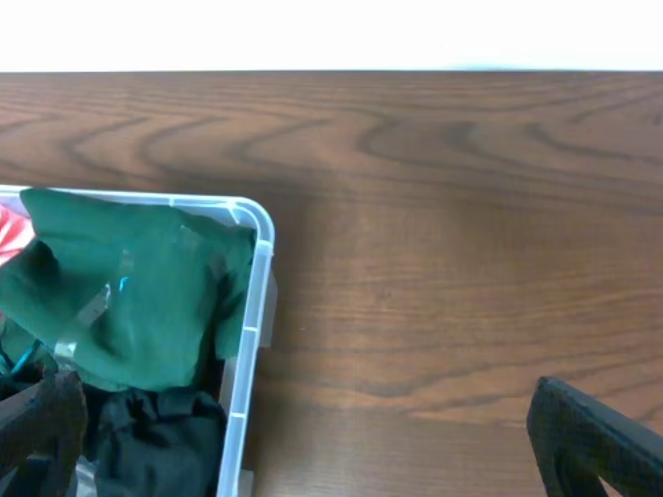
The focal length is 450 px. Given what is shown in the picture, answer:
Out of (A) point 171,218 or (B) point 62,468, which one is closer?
(B) point 62,468

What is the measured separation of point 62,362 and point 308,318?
0.664 feet

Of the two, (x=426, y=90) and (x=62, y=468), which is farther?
(x=426, y=90)

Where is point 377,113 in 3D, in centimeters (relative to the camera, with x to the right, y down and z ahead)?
(4.8, -14.2, 47.5)

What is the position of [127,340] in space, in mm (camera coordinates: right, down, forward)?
(-128, 58, 275)

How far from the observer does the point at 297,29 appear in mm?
440

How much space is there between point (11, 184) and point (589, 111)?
62.0 centimetres

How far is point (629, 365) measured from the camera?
0.383 meters

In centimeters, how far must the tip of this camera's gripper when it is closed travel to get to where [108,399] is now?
24.0

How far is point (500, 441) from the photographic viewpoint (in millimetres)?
370

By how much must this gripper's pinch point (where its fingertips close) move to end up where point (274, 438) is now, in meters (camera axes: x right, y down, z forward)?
(-0.044, 0.128, 0.286)

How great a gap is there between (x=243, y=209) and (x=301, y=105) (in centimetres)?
22.4

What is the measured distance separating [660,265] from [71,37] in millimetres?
622

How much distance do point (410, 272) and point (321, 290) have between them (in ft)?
0.278

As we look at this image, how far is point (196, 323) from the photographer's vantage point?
26.9 cm

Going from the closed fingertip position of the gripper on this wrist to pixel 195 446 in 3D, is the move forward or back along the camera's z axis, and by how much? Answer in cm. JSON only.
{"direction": "forward", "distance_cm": 16.2}

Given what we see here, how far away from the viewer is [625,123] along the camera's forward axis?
1.485ft

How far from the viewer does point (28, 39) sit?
470 mm

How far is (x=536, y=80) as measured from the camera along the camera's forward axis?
0.474 metres

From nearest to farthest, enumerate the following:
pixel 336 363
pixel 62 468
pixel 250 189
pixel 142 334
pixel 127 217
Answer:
1. pixel 62 468
2. pixel 142 334
3. pixel 127 217
4. pixel 336 363
5. pixel 250 189

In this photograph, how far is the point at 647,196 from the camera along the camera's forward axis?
42.8cm

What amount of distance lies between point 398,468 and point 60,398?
1.113 feet

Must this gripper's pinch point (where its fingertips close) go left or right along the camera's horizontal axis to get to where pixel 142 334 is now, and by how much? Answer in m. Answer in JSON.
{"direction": "left", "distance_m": 0.112}

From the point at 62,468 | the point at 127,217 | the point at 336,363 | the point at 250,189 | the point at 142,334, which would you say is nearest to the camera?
the point at 62,468

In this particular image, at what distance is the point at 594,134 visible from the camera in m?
0.451

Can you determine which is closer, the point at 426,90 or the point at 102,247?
the point at 102,247

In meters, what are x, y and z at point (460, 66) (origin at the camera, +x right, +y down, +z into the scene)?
(0.136, -0.192, 0.479)
